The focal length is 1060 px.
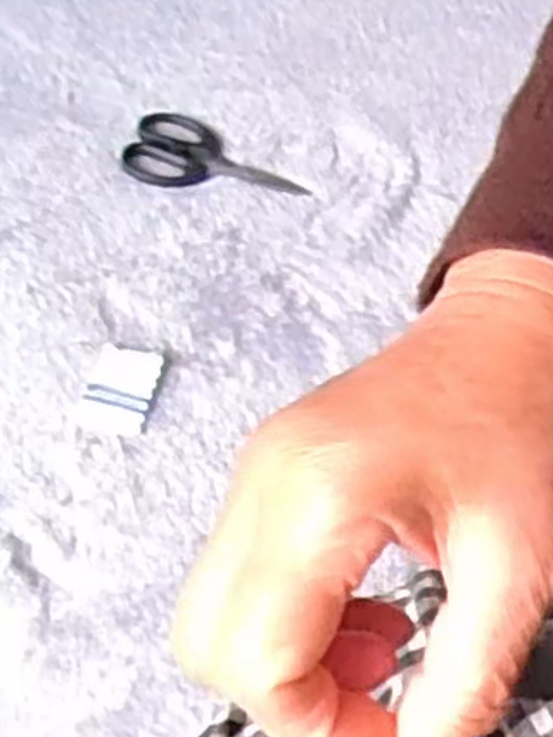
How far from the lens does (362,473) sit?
0.22 meters

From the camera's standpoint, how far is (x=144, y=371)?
55.6 centimetres

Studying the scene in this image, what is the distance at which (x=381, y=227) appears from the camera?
0.64 m

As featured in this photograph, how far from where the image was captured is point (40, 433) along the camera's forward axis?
527 mm

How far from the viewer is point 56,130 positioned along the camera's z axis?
67.3 cm

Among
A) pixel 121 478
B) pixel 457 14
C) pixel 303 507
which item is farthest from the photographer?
pixel 457 14

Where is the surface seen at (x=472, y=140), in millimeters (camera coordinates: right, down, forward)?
(127, -147, 681)

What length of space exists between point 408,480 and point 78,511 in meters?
0.31

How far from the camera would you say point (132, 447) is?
0.53 meters

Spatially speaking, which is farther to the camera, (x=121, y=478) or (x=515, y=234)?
(x=121, y=478)

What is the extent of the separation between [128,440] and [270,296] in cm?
12.8

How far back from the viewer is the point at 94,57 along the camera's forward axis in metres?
0.72

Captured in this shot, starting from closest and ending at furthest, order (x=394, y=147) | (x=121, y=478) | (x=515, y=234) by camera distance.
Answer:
(x=515, y=234) → (x=121, y=478) → (x=394, y=147)

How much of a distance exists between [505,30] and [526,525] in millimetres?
590

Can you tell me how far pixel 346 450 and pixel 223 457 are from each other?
312 millimetres

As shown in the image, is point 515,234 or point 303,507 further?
point 515,234

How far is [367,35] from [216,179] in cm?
17.6

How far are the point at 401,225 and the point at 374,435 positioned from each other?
0.43 metres

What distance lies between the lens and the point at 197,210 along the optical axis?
25.22 inches

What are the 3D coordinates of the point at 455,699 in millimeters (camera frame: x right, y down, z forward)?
(39, 72, 234)

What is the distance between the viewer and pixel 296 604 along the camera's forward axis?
0.22 metres

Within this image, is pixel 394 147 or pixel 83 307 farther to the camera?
pixel 394 147

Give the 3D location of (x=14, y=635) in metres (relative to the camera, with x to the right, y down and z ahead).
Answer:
(-0.114, 0.115, 0.462)
